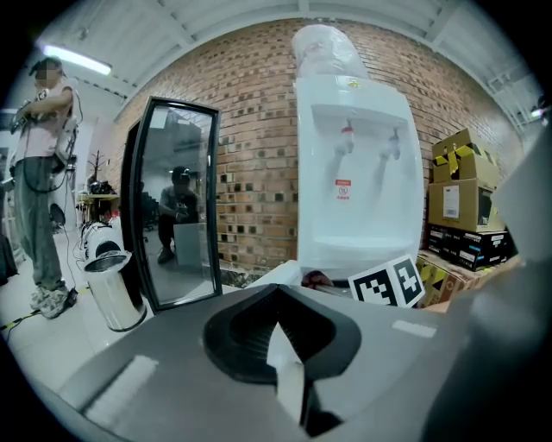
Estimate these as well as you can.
For pixel (x=260, y=197) and pixel (x=323, y=243), how much farther from the camera is the first (cm)?
Answer:
~45.4 cm
For the log: distance between pixel (x=328, y=223) and pixel (x=319, y=228) (cm)?
Answer:
~2.7 cm
Which of pixel (x=252, y=205) and pixel (x=319, y=228) is at the greater distance from the camera?
Answer:
pixel (x=252, y=205)
What's the depth to pixel (x=328, y=223) (cm)?
Answer:
~26.6 cm
